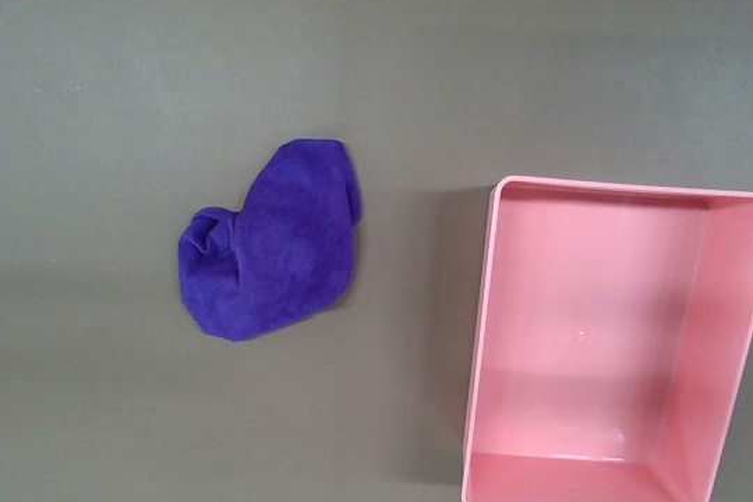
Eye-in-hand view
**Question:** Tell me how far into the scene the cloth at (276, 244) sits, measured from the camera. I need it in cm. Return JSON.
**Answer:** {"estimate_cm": 54.2}

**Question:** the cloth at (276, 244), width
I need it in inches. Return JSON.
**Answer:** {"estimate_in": 5.2}

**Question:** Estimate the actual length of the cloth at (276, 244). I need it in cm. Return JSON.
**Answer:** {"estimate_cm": 22.3}

